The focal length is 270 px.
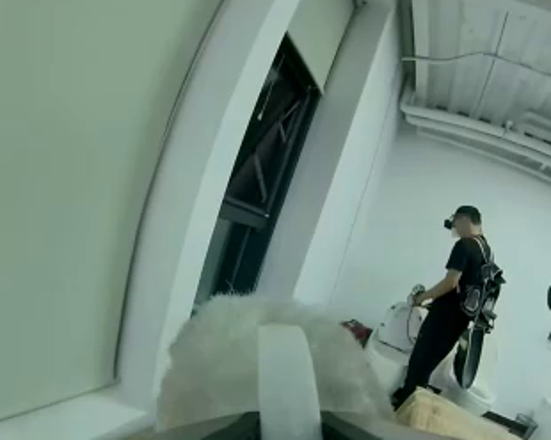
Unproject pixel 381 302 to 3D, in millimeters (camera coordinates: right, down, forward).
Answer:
(1057, 793, 2444)

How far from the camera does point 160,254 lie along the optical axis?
654mm

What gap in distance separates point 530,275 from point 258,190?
265.1cm

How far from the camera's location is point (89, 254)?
1.942 feet

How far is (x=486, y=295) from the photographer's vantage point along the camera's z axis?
4.671ft

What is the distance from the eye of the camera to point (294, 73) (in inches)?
52.68

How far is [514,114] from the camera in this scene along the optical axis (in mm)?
2012

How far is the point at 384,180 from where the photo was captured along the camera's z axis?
8.702 ft

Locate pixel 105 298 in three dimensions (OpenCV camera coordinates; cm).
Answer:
(-46.6, 19.4, 64.5)

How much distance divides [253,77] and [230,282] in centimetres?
113.3

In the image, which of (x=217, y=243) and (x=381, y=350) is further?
(x=381, y=350)

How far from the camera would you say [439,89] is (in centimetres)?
234.0

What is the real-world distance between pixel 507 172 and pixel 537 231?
655mm

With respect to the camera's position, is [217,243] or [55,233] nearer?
[55,233]

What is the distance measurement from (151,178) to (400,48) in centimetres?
213.6

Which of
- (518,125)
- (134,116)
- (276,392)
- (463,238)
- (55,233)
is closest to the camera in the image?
(276,392)

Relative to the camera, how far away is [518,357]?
179.4 centimetres

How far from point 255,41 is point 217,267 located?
1.213m

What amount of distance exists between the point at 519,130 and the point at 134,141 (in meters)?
2.861

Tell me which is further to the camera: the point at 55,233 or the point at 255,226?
the point at 255,226

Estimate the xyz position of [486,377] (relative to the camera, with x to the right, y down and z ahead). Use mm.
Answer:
(1803, 1236, 1610)

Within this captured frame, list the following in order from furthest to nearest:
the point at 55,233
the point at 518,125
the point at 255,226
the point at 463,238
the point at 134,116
the point at 518,125 → the point at 463,238 → the point at 255,226 → the point at 134,116 → the point at 55,233

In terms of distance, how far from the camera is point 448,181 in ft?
7.950
